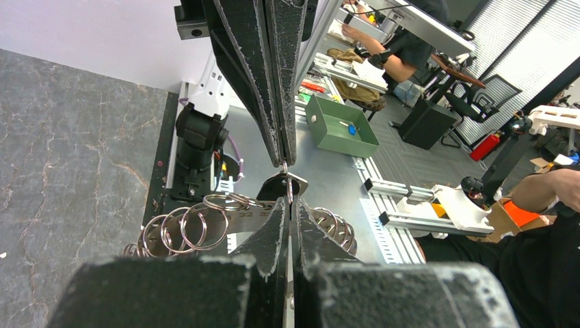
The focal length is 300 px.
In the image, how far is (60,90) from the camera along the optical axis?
60.0cm

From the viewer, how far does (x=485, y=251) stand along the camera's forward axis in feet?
2.91

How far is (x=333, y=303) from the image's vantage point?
0.03 meters

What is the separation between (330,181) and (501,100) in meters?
3.67

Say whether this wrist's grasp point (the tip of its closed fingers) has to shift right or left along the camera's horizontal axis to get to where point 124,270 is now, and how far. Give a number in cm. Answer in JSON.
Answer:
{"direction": "left", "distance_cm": 1.7}

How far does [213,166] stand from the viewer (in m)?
0.63

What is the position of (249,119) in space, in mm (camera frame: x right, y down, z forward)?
(-123, -124, 815)

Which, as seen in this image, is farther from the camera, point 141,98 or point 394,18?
point 394,18

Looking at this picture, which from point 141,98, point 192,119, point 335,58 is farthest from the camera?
point 335,58

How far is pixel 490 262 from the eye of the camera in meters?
0.86

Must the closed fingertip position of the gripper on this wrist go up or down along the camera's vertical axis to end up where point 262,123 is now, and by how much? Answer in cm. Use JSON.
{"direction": "up", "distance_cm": 4.0}

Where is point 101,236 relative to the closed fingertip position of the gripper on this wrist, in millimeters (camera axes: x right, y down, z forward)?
(-288, 88, 289)

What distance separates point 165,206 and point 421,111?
3.05 m

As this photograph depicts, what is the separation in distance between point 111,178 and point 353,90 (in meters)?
1.20

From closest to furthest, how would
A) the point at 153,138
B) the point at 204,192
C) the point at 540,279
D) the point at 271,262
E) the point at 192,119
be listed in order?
the point at 271,262, the point at 192,119, the point at 204,192, the point at 153,138, the point at 540,279

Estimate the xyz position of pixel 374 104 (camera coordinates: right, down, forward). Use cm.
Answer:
(45.7, -34.8, 169.5)

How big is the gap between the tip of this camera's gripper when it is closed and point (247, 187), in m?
0.50

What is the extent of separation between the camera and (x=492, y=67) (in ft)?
12.70

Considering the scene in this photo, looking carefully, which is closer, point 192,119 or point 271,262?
point 271,262

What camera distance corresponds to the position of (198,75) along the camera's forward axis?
0.78m

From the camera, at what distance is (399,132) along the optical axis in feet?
10.66

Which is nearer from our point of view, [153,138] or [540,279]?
[153,138]

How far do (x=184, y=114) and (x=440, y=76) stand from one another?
367.7 centimetres

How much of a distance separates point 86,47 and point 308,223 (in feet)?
2.64

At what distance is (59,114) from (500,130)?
4289 mm

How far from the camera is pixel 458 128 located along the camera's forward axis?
3.97 m

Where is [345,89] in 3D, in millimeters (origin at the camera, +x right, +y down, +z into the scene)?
(248, -371, 1460)
